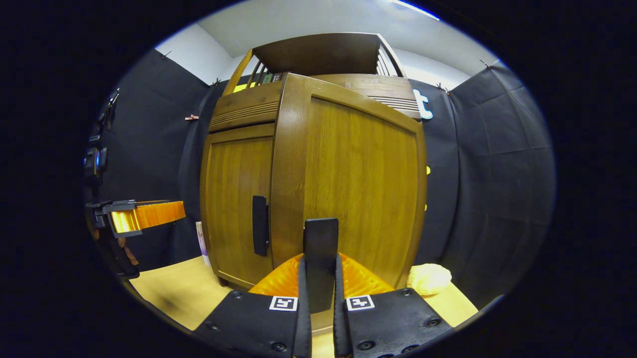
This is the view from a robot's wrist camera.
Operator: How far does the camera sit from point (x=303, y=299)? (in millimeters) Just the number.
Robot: 70
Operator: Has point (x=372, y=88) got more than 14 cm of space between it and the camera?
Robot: yes
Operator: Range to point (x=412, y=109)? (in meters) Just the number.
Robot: 0.265
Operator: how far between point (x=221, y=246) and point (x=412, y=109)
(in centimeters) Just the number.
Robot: 61.6
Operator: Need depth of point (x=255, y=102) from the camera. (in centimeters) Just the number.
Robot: 34.6
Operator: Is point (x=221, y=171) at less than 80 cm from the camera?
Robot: yes
